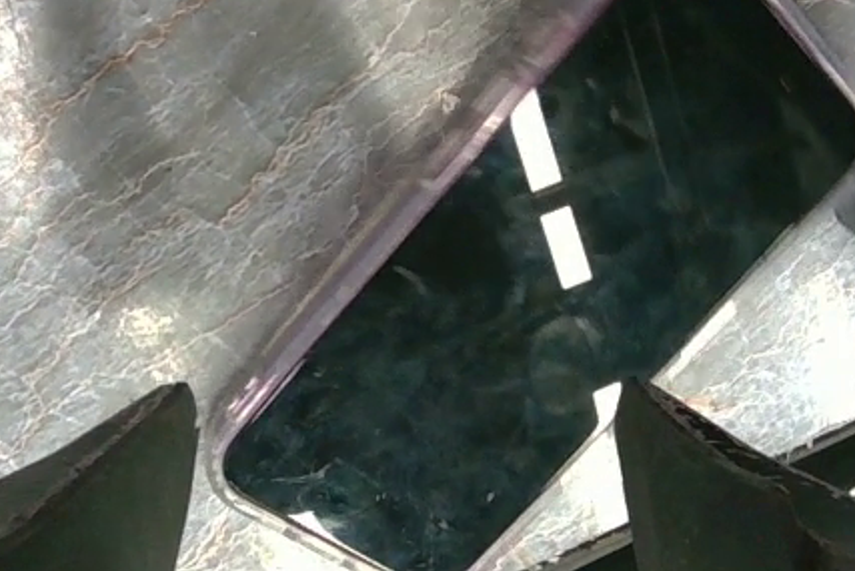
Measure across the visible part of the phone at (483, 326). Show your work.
Actual size ~ 15.6 cm
Edge pixels: (291, 525), (793, 7)
Size in pixels = sqrt((793 - 291)**2 + (525 - 7)**2) = 721 px
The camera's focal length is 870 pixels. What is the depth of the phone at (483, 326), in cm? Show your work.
Depth = focal length * actual size / size in pixels = 870 * 15.6 / 721 = 18.8 cm
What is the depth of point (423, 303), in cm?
18.3
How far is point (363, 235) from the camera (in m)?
0.18
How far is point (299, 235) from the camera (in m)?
0.17
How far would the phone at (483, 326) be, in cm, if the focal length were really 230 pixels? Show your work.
Depth = focal length * actual size / size in pixels = 230 * 15.6 / 721 = 5.0 cm
